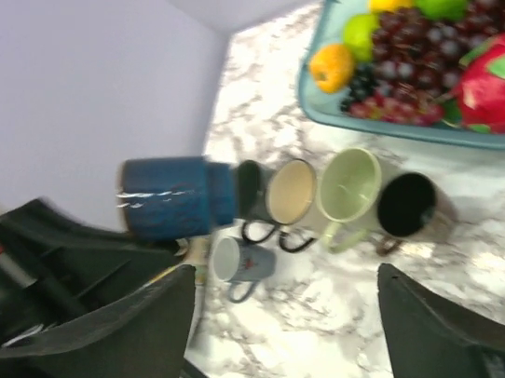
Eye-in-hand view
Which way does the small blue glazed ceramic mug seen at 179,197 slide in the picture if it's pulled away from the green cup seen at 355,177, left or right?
Left
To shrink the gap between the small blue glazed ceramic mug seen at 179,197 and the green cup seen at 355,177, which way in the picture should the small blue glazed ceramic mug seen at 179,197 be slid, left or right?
Right
